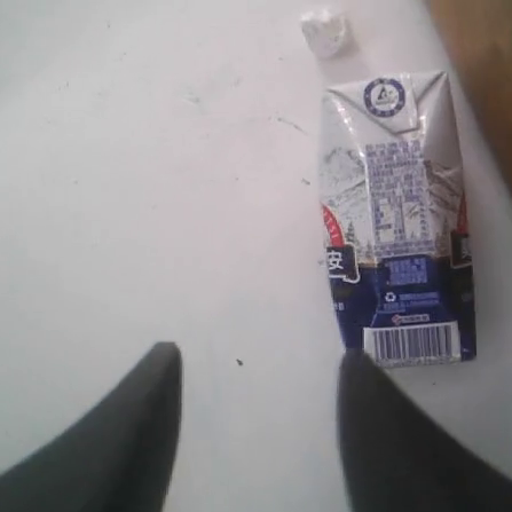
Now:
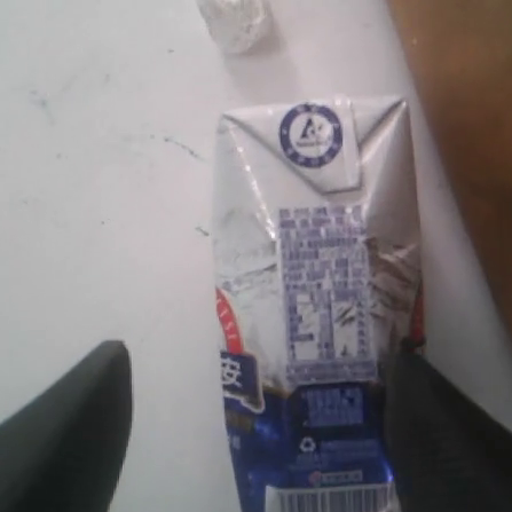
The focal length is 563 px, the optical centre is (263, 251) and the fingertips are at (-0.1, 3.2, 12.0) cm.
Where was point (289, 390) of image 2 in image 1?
[377, 262]
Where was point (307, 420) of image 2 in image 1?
[389, 281]
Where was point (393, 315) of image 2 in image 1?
[445, 212]
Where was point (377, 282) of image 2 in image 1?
[432, 189]
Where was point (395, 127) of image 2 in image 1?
[440, 89]
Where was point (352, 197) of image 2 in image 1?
[412, 135]
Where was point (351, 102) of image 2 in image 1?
[410, 75]
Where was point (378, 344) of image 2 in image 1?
[435, 230]
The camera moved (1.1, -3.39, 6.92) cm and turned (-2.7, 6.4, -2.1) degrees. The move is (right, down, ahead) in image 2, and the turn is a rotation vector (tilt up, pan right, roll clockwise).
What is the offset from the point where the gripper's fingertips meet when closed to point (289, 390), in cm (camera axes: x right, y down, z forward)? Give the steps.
Same point in image 1: (377, 262)
Lens distortion: small
Without the rotation = (377, 262) rotated by (2.7, -6.4, 2.1) degrees = (313, 238)
Disparity in y = 238 - 390 = -152 px
Pixels from centre = 238 - 251 = -13 px
Depth = (focal length · move down - pixels from centre · move ahead) / disparity = (563 · (-3.39) - (-13) · 6.92) / (-152) = (-1908.57 - (-89.96)) / (-152) = -1818.61 / (-152) = 12.0 cm
Right of the camera = (x - centre x) · depth / focal length = (289 - 263) · 12.0 / 563 = 0.6 cm
Down from the camera = (y - centre y) · depth / focal length = (390 - 251) · 12.0 / 563 = 3.0 cm
From the fingertips = (right, down, depth) - fingertips = (0.6, 3.0, 12.0) - (-0.1, 3.2, 12.0) = (0.7, -0.2, 0.0) cm
If I closed now, would that point be between the fingertips? yes
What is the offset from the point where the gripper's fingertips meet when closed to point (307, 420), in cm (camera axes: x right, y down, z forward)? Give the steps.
Same point in image 1: (389, 281)
Lens distortion: small
Without the rotation = (389, 281) rotated by (2.7, -6.4, 2.1) degrees = (323, 257)
Disparity in y = 257 - 420 = -163 px
Pixels from centre = 257 - 251 = 6 px
Depth = (focal length · move down - pixels from centre · move ahead) / disparity = (563 · (-3.39) - 6 · 6.92) / (-163) = (-1908.57 - 41.52) / (-163) = -1950.09 / (-163) = 12.0 cm
Right of the camera = (x - centre x) · depth / focal length = (307 - 263) · 12.0 / 563 = 0.9 cm
Down from the camera = (y - centre y) · depth / focal length = (420 - 251) · 12.0 / 563 = 3.6 cm
From the fingertips = (right, down, depth) - fingertips = (0.9, 3.6, 12.0) - (-0.1, 3.2, 12.0) = (1.0, 0.4, 0.0) cm
If I closed now, would that point be between the fingertips? yes
